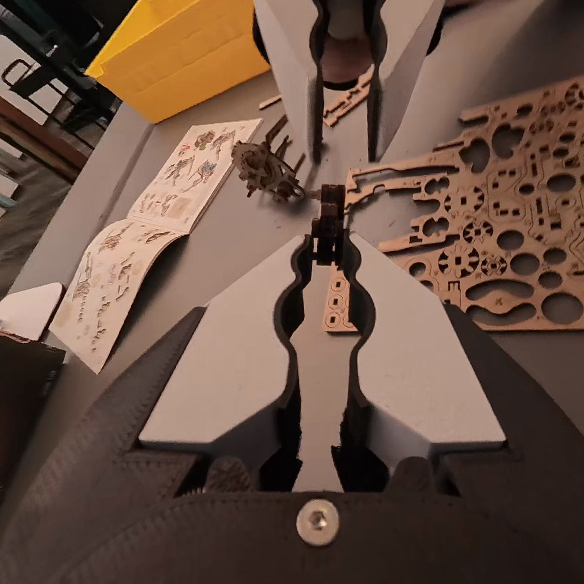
Query: Depth estimate for the punched-out plywood sheet at 554,210, please. Give it in cm. Answer in JSON.
Result: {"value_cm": 18}
Query: Depth estimate for the half-built wooden model at 267,177, please. Give it in cm. Answer in JSON.
Result: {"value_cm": 30}
Query: Depth estimate for the open instruction booklet at 159,224, please. Give it in cm. Answer in JSON.
Result: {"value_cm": 41}
Query: Depth estimate for point 485,363, please. Give it in cm. Answer in JSON.
Result: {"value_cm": 8}
Query: Depth estimate for point 451,83, please. Give it in cm. Answer in JSON.
Result: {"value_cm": 27}
